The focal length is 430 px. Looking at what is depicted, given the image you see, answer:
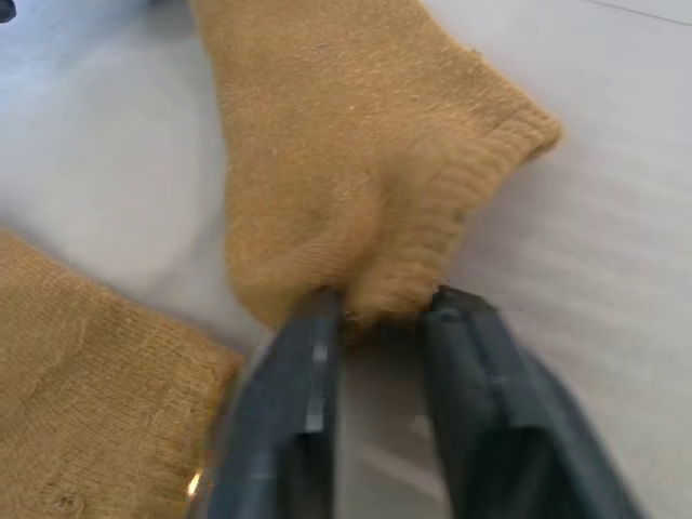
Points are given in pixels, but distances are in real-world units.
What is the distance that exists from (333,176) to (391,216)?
0.020 m

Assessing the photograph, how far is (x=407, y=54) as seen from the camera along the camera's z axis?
0.406ft

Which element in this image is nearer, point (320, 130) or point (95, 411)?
point (95, 411)

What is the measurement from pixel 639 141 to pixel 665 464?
0.082 meters

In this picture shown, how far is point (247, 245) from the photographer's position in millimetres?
103

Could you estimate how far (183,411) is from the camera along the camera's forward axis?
0.086 meters

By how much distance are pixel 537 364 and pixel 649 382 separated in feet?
0.142

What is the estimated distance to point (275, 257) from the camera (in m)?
0.100

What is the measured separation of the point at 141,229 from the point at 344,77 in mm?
73

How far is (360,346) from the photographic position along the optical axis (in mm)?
91

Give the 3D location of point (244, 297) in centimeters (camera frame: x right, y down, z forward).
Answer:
(-2.2, 0.9, 9.8)

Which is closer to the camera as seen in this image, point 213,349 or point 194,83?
point 213,349

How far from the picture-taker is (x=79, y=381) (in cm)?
9.3

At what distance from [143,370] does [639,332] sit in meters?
0.110

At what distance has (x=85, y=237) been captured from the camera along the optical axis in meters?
0.122

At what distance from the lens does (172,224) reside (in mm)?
119

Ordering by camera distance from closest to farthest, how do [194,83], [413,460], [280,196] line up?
[413,460]
[280,196]
[194,83]

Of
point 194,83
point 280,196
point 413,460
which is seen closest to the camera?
point 413,460

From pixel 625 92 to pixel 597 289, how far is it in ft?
0.215

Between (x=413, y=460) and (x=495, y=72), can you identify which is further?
(x=495, y=72)

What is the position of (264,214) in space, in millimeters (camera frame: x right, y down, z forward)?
(-19, -11, 106)

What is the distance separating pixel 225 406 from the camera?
88 mm

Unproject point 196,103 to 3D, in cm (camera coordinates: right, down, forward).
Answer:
(-4.7, -5.1, 14.0)
